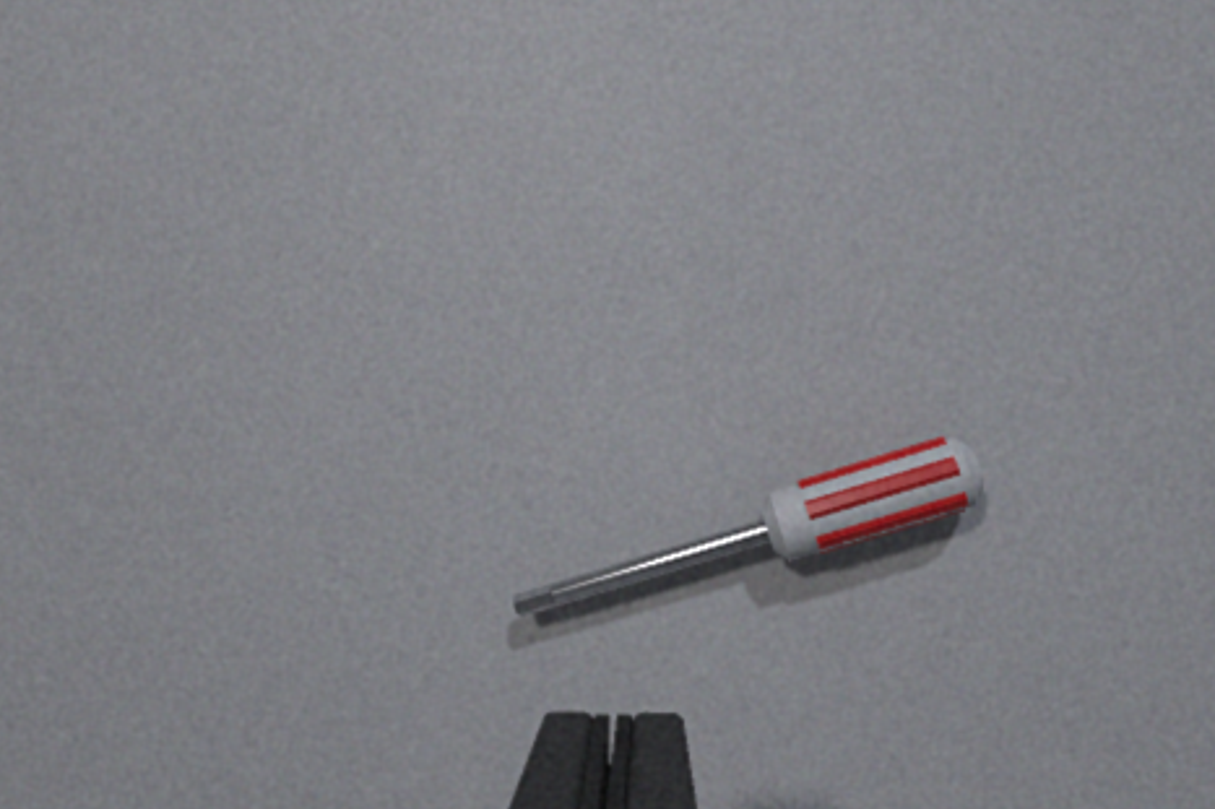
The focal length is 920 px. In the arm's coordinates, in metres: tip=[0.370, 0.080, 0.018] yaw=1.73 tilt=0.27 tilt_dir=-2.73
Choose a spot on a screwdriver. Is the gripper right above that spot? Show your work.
Screwdriver: pixel (810, 518)
Where the gripper would land: (668, 580)
Offset right in the picture ≈ 0.034 m
Offset up in the picture ≈ 0.020 m
Picture right, in the arm's axes = (cos(yaw), sin(yaw)) = (cos(1.73), sin(1.73)) = (-0.159, 0.987)
Picture up, in the arm's axes = (-sin(yaw), cos(yaw)) = (-0.987, -0.159)
Move = offset right · picture right + offset up · picture up = 0.034 · (-0.159, 0.987) + 0.020 · (-0.987, -0.159) = (-0.025, 0.030) m
Goal = tip + move = (0.370, 0.080) + (-0.025, 0.030) = (0.345, 0.110) m
Length of the move = √((-0.025)² + 0.030²) = 0.039 m
Lined up (within 0.02 m)? 0.039 ≥ 0.02, so no
